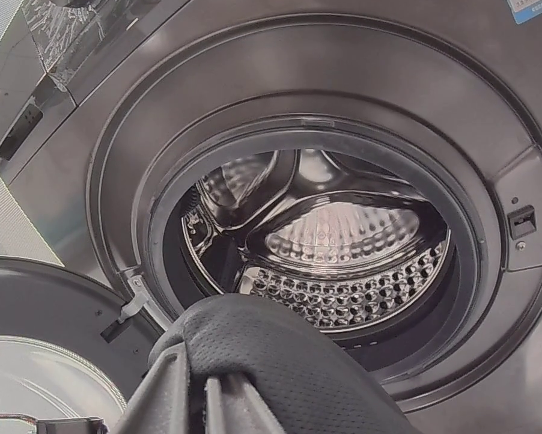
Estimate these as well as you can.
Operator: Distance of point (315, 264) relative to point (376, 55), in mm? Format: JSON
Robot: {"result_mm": 479}
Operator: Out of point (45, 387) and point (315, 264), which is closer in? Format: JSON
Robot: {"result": "point (45, 387)"}
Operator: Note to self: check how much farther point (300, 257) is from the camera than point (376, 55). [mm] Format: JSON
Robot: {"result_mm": 455}
